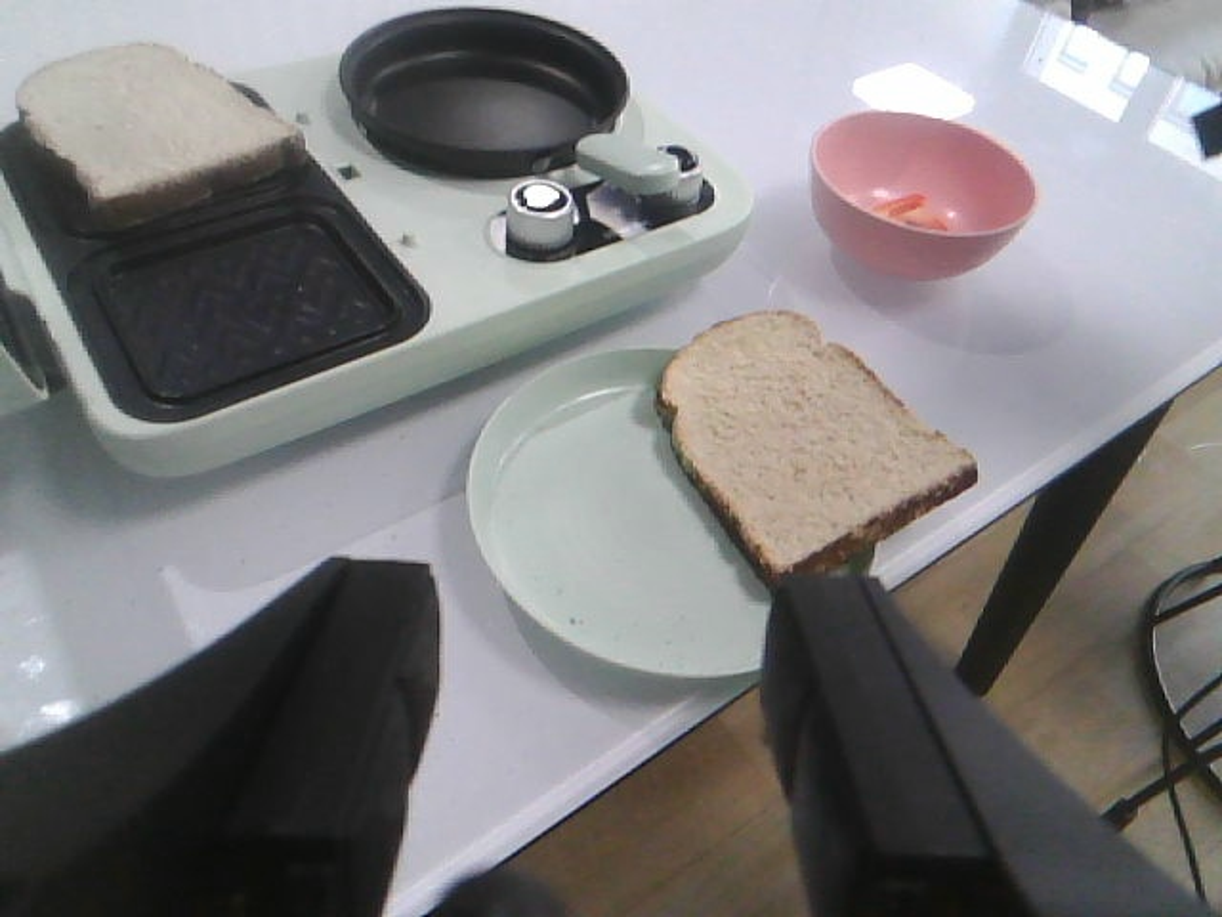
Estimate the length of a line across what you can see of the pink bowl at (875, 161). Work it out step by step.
Physical span ≈ 13.0 cm
Edge pixels: (809, 173), (1026, 221)
Apparent span = sqrt((1026 - 809)^2 + (221 - 173)^2) = 222 px
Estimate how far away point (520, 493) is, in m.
0.434
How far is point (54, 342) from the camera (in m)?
0.394
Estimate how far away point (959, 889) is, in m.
0.071
